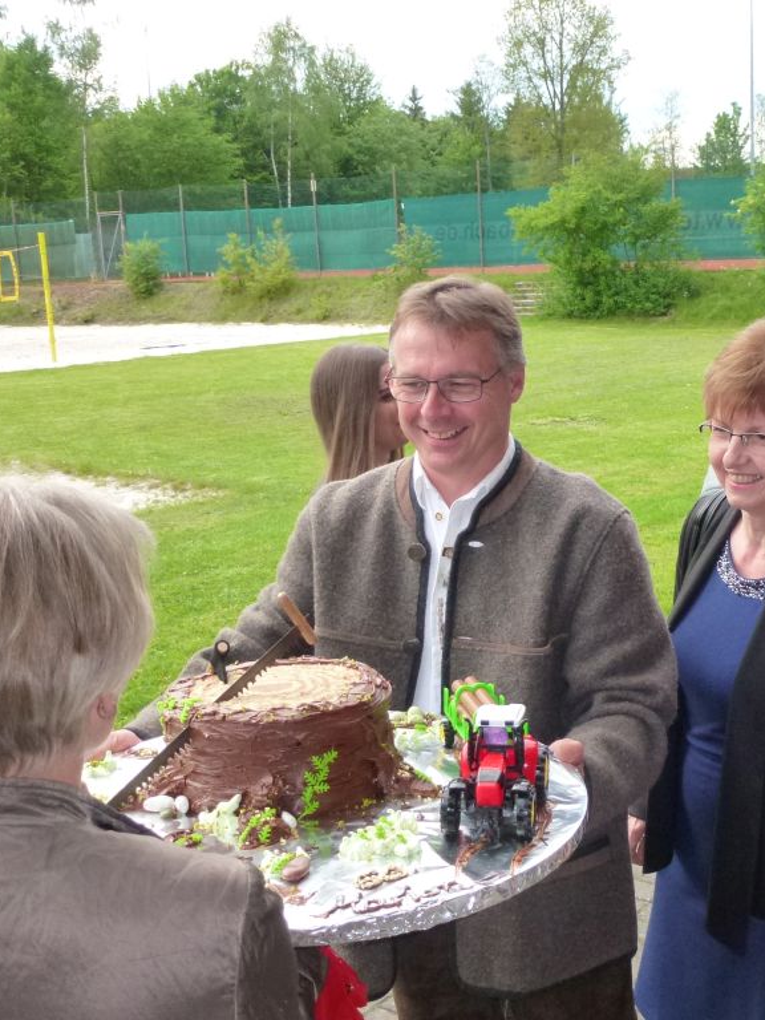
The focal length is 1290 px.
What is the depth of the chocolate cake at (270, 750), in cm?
129.8
